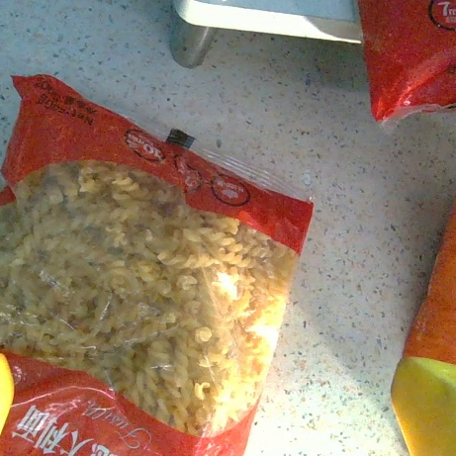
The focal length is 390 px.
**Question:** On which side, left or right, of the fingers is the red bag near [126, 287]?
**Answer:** left

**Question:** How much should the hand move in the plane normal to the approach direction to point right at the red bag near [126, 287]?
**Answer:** The sideways and vertical offset from the gripper's axis to the red bag near [126, 287] is 3.3 cm left and 2.6 cm down.

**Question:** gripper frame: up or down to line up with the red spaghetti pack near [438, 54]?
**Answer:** Move the gripper up.

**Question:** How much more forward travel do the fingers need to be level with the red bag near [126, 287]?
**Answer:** 7.5 cm.

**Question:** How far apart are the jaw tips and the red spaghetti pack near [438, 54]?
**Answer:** Around 18.1 cm, I'd say.

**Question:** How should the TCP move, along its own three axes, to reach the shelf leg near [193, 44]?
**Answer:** Move 0.6 cm left, 7.1 cm up and 18.6 cm forward.

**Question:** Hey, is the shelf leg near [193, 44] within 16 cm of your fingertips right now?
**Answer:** no

